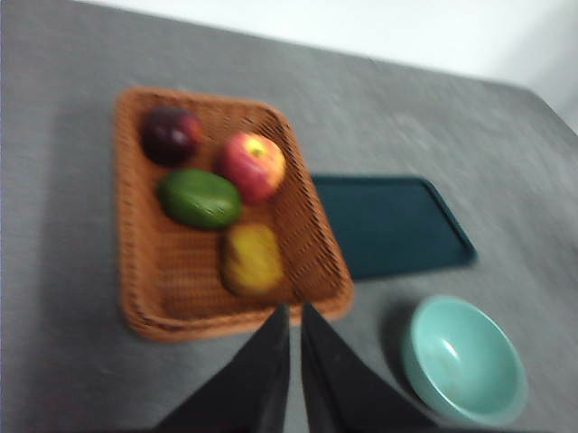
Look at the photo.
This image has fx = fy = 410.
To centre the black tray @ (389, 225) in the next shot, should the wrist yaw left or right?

Right

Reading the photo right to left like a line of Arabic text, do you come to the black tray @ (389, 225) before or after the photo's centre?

Before

